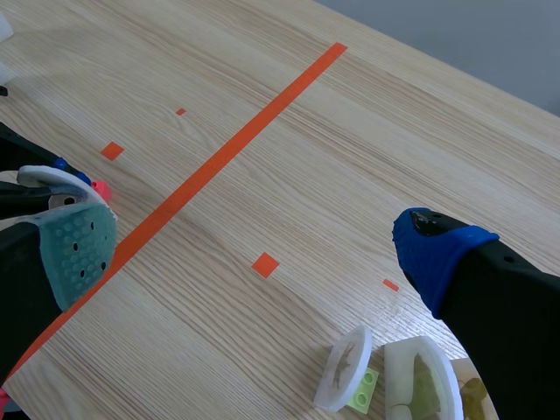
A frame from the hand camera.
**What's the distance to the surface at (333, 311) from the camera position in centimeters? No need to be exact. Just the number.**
31

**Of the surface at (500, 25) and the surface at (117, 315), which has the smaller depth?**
surface at (117, 315)

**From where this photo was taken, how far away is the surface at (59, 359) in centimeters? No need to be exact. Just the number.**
28

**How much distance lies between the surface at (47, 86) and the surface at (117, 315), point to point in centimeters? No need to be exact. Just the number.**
31

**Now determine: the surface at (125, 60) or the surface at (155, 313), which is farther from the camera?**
surface at (125, 60)

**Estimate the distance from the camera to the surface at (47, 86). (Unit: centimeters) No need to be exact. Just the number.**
42

